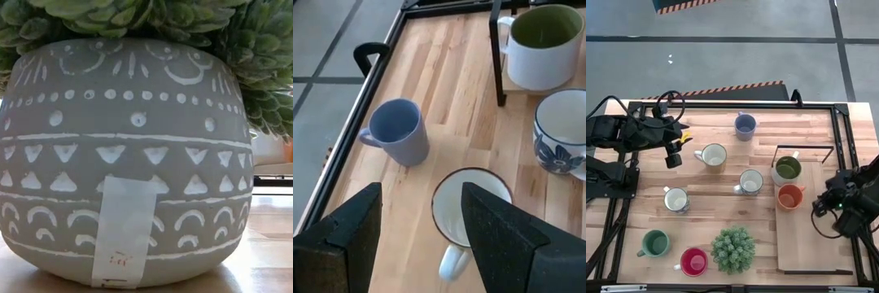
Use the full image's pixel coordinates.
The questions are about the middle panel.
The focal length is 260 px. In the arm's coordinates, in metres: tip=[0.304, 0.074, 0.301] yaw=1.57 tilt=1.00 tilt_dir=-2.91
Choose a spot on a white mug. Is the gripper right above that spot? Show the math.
White mug: pixel (449, 203)
Spot straight below the gripper: (488, 289)
Error right in the picture: about -0.022 m
Error up in the picture: about 0.080 m
Picture right, in the arm's axes = (cos(yaw), sin(yaw)) = (cos(1.57), sin(1.57)) = (0.001, 1.000)
Picture up, in the arm's axes = (-sin(yaw), cos(yaw)) = (-1.000, 0.001)
Move = error right * picture right + error up * picture up = -0.022 * (0.001, 1.000) + 0.080 * (-1.000, 0.001) = (-0.080, -0.022) m
Goal = tip + move = (0.304, 0.074) + (-0.080, -0.022) = (0.224, 0.052) m
Distance to move = sqrt((-0.080)^2 + (-0.022)^2) = 0.083 m
Lined up (within 0.02 m)? 0.083 >= 0.02, so no
